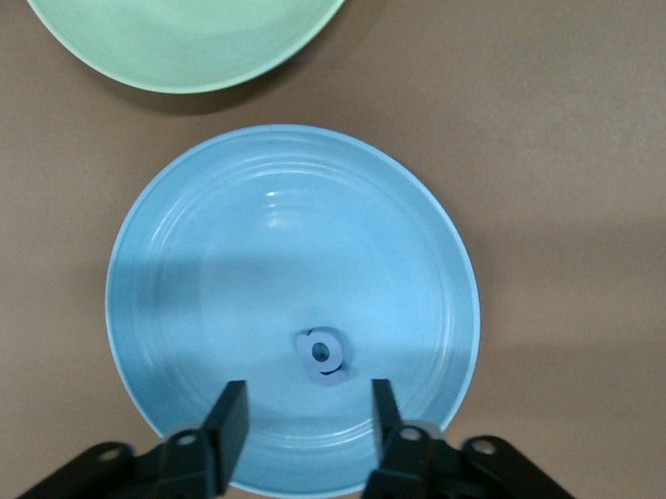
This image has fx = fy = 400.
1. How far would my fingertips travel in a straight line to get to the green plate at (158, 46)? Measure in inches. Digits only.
7.6
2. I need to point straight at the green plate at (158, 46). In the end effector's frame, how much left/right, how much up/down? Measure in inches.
3.2 left; 6.4 up
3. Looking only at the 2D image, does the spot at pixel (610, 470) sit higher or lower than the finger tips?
lower
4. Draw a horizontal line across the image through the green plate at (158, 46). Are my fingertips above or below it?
below
